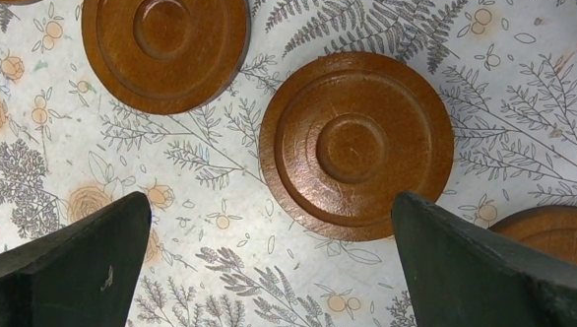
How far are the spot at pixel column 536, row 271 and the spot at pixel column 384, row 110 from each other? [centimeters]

About 16.9 cm.

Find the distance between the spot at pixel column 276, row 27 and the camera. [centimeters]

About 25.1 cm.

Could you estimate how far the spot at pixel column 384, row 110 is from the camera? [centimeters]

Depth: 23.9 cm.

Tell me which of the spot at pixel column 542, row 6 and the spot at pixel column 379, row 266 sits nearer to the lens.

The spot at pixel column 542, row 6 is the nearer one.

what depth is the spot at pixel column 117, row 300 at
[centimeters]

11.8 cm or so.

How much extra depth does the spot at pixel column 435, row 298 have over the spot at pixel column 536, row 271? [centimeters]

Around 3.6 cm, I think.

